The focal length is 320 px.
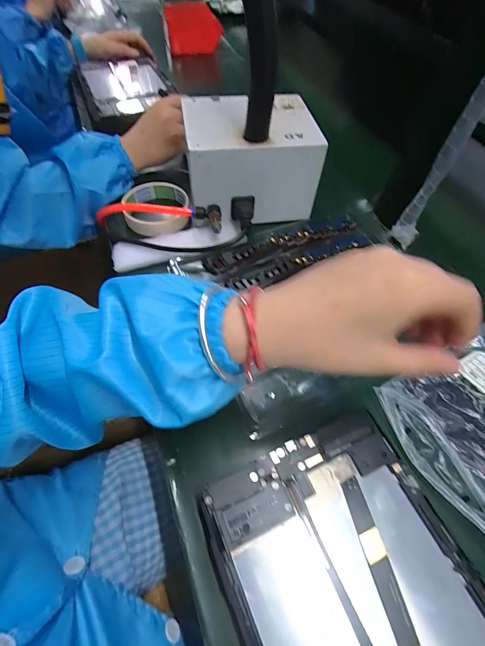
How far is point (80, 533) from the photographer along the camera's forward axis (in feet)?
1.137

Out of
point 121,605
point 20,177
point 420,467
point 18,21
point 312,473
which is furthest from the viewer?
point 18,21

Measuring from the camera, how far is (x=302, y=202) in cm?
40.5

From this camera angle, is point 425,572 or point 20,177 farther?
point 20,177

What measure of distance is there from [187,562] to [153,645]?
0.187 metres

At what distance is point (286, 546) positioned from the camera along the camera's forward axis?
0.696ft

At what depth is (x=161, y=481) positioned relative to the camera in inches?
16.59

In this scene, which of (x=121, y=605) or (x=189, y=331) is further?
(x=121, y=605)

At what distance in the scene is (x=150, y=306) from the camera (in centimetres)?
18.4

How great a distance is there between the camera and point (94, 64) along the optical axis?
2.087 ft

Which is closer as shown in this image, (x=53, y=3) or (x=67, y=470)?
(x=67, y=470)

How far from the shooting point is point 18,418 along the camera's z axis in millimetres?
204

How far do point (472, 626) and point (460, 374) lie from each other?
183 millimetres

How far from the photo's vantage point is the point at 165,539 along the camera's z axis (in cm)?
41.6

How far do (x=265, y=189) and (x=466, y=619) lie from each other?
16.19 inches

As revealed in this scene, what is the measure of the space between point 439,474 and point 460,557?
6.0 cm

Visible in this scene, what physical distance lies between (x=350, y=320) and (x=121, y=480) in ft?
1.253

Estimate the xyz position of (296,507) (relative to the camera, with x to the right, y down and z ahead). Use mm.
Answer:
(38, 130, 223)

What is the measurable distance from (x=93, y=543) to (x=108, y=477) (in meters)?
0.070

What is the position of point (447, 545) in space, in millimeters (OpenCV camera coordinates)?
(140, 152, 215)

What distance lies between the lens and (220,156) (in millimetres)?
342

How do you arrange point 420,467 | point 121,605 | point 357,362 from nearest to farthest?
point 357,362
point 420,467
point 121,605

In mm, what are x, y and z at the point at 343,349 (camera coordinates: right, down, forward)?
(53, 14, 164)
